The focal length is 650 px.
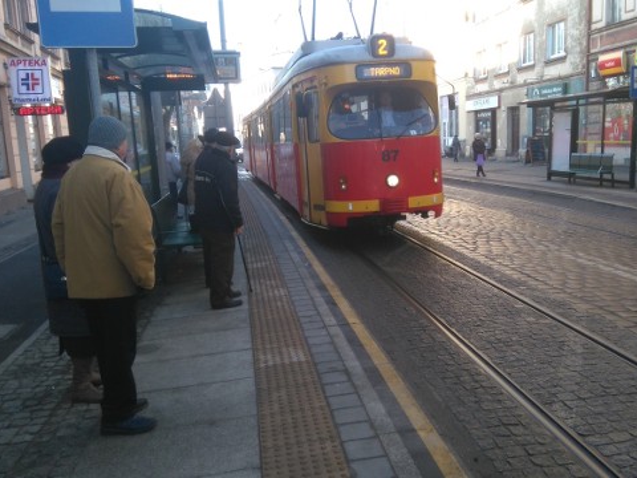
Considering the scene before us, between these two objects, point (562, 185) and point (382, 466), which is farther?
point (562, 185)

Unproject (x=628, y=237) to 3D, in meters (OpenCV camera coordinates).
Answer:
(4.89, -0.03, 9.98)

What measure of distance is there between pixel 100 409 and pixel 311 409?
1502mm

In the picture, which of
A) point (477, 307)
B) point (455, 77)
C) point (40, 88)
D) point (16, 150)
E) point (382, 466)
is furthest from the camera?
point (455, 77)

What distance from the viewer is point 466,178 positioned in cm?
2425

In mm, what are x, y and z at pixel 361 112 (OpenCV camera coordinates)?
(682, -1993, 10158)

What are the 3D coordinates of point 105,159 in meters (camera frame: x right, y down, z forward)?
(-1.25, -0.46, 3.88)

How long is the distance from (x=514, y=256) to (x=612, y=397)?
473 cm

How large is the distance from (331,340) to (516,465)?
2382mm

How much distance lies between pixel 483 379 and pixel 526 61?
30806mm

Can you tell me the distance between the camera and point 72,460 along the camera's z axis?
382cm

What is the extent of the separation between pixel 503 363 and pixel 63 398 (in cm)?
330

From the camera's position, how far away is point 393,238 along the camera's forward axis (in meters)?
11.2

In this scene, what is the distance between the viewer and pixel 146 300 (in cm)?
755

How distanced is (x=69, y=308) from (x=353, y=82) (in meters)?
6.54

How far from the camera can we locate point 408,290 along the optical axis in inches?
291

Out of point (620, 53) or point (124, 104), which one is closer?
point (124, 104)

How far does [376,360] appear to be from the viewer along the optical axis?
5.14 m

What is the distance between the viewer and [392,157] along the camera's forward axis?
10.0 meters

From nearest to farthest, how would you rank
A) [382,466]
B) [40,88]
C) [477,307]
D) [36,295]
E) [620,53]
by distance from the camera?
[382,466]
[477,307]
[36,295]
[40,88]
[620,53]

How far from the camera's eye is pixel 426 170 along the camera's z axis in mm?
10235

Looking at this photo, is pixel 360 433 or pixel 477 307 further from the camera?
pixel 477 307

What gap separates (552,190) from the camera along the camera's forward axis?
17967 mm
